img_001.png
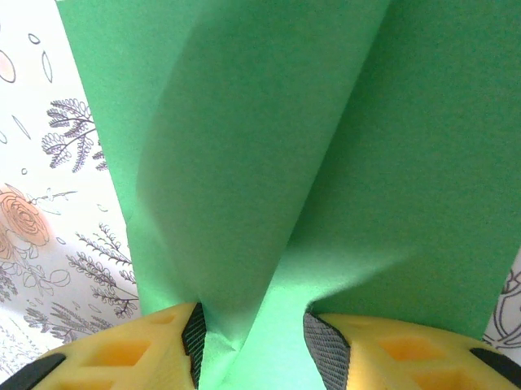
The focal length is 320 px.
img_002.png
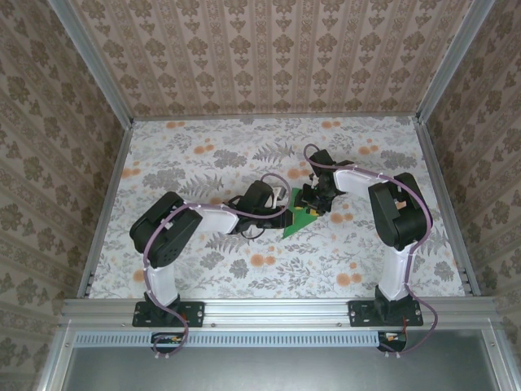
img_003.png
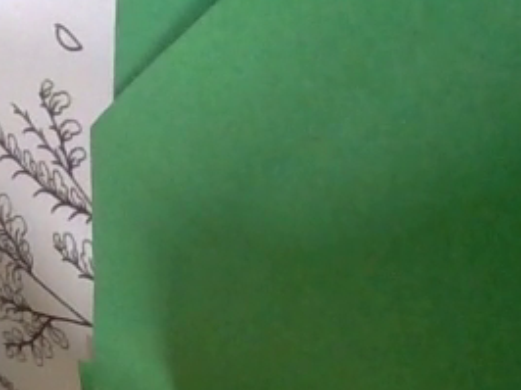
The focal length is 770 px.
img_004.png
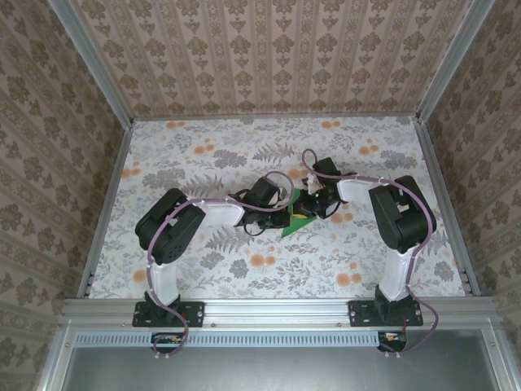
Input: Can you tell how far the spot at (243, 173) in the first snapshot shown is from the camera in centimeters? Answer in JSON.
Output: {"answer_cm": 7.3}
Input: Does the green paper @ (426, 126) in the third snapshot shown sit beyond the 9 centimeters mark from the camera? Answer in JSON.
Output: {"answer": false}
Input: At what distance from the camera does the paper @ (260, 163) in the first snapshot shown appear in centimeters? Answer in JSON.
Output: {"answer_cm": 7.1}
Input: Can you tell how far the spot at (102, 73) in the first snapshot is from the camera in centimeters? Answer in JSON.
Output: {"answer_cm": 7.7}
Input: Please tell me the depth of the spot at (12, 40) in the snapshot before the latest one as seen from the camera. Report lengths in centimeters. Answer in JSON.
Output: {"answer_cm": 9.0}
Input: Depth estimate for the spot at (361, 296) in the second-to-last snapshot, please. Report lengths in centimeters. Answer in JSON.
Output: {"answer_cm": 6.9}
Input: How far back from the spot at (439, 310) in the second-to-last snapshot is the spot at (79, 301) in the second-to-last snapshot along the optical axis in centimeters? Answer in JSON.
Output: {"answer_cm": 3.7}
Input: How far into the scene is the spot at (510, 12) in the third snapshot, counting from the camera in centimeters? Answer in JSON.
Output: {"answer_cm": 5.4}
